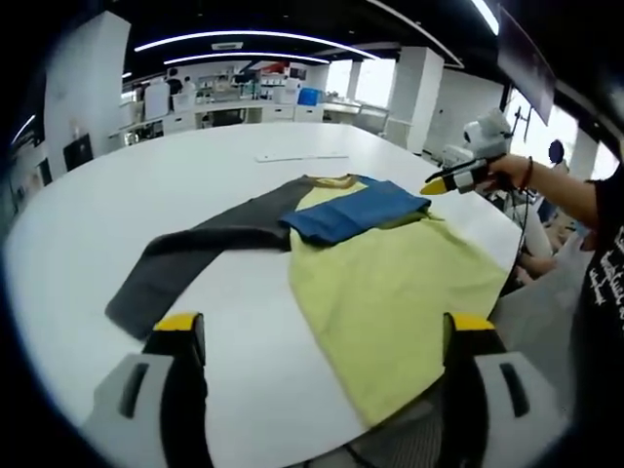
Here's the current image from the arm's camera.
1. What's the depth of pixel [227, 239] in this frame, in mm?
259 millimetres
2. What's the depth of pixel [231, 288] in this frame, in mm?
213 millimetres
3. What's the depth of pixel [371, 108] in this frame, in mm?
2518 millimetres
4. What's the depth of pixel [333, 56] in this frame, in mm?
5168 millimetres
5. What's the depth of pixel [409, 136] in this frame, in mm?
3768 millimetres
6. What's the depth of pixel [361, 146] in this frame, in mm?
798 millimetres
